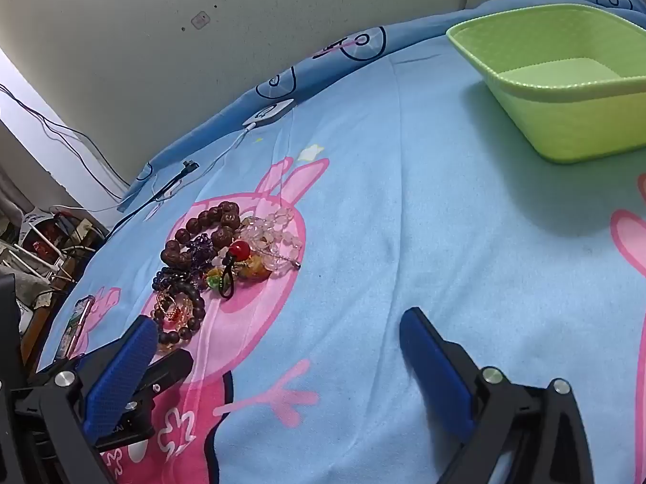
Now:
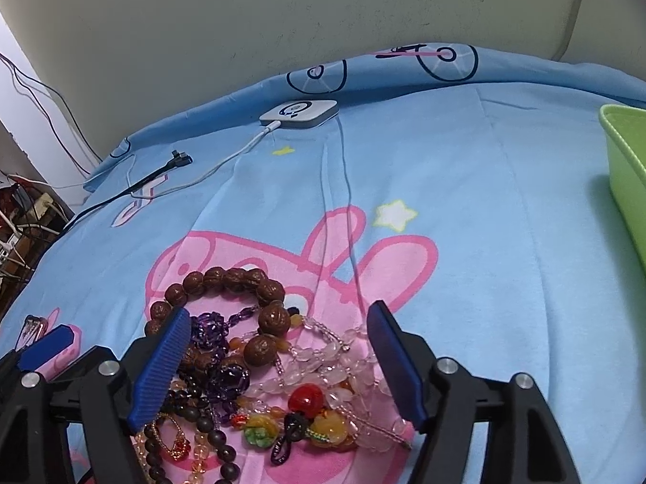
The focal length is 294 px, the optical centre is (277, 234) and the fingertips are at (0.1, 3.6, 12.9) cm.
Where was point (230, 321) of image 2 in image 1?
[211, 233]
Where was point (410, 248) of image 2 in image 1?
[314, 166]
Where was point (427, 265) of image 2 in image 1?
[321, 171]
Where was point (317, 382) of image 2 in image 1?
[246, 240]
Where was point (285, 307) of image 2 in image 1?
[238, 214]
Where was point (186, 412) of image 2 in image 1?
[178, 284]
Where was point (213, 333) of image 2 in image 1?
[201, 242]
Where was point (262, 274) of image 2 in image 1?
[227, 202]
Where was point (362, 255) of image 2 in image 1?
[285, 179]
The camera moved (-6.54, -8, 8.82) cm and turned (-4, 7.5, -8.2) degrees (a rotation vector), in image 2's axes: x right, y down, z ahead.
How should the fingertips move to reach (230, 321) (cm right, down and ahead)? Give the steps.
Same point in image 1: (211, 233)
Lens distortion: small
Without the rotation = (211, 233) rotated by (4, -7.5, 8.2) degrees = (171, 199)
Shift in y = 199 − 321 = -122 px
Pixels from centre = 199 − 234 = -35 px
Depth = (focal length × move down − pixels from centre × move ahead) ÷ shift = (294 × (-8) − (-35) × 8.82) ÷ (-122) = (-2352 − (-308.7)) ÷ (-122) = -2043.3 ÷ (-122) = 16.7 cm
Right of the camera ≈ -2.7 cm
Down from the camera ≈ 5.1 cm
From the fingertips = (right, down, depth) − fingertips = (-2.7, 5.1, 16.7) − (0.1, 3.6, 12.9) = (-2.8, 1.5, 3.8) cm
Would the fingertips close on that exact spot? no
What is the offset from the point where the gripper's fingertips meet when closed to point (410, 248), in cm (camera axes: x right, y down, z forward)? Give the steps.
Same point in image 1: (314, 166)
Lens distortion: small
Without the rotation = (314, 166) rotated by (4, -7.5, 8.2) degrees = (287, 148)
Shift in x = 287 − 410 = -123 px
Pixels from centre = 287 − 277 = 10 px
Depth = (focal length × move right − pixels from centre × move ahead) ÷ shift = (294 × (-6.54) − 10 × 8.82) ÷ (-123) = (-1922.76 − 88.2) ÷ (-123) = -2010.96 ÷ (-123) = 16.3 cm
Right of the camera ≈ 8.0 cm
Down from the camera ≈ 0.8 cm
From the fingertips = (right, down, depth) − fingertips = (8.0, 0.8, 16.3) − (0.1, 3.6, 12.9) = (7.9, -2.8, 3.4) cm
Would the fingertips close on that exact spot? no
